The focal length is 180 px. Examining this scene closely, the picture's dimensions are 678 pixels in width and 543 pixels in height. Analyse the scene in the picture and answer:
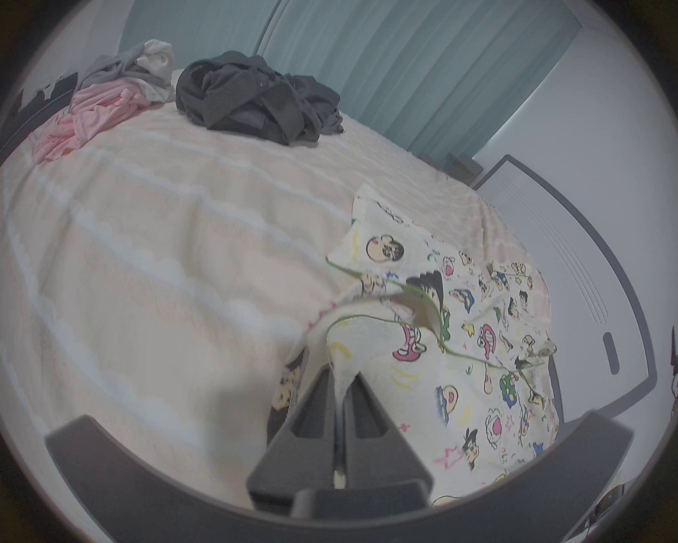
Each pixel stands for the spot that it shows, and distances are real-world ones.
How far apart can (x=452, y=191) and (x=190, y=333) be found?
2.950ft

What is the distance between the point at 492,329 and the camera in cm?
21.4

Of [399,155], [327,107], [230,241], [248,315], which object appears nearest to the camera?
[248,315]

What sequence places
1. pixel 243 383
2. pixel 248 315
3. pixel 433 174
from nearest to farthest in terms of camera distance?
1. pixel 243 383
2. pixel 248 315
3. pixel 433 174

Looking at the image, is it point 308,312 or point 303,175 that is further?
point 303,175

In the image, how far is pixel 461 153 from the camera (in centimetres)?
117.4

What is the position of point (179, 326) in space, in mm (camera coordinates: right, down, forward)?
(-94, 32, 85)

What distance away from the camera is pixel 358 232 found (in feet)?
0.651

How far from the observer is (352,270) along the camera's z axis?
0.170 m

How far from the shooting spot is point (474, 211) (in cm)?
56.0

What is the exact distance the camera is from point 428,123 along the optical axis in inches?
39.96

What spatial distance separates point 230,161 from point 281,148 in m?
0.112

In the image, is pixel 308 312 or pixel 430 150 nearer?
pixel 308 312

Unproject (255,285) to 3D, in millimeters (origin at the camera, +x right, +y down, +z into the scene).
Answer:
(-59, 10, 124)

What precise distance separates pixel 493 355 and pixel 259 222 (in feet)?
1.074

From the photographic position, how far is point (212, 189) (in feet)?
0.485

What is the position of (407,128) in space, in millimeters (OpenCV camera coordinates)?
(501, -1028, 1055)

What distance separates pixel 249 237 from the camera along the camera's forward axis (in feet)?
0.461

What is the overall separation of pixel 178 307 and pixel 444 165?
72.22 inches

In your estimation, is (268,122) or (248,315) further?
(268,122)

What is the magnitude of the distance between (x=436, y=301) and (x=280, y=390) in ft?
0.444

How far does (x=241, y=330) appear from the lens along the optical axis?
0.104m

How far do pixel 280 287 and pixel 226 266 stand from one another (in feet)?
0.141
